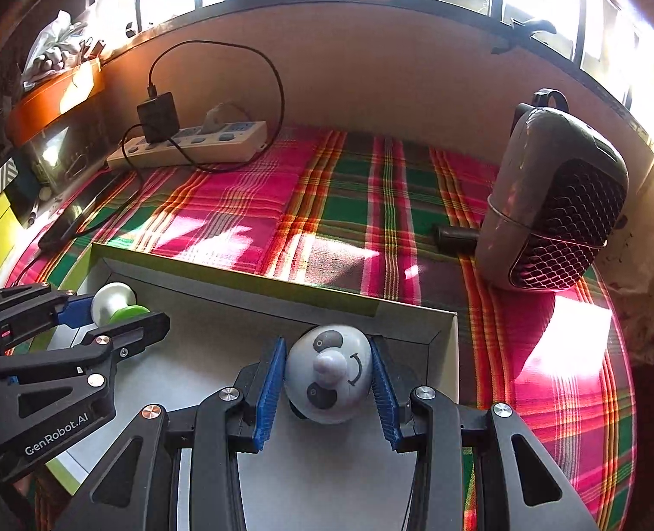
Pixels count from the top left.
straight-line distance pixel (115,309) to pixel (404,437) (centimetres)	15.4
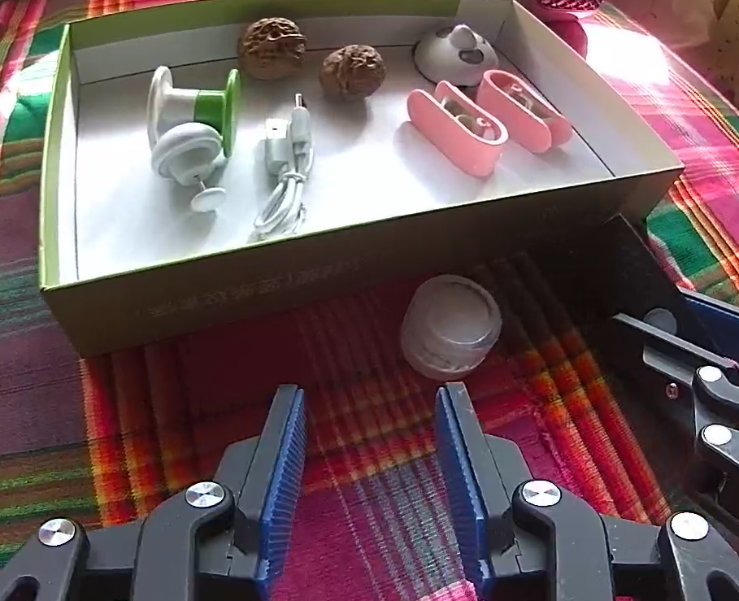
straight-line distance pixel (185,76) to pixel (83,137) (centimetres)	5.8
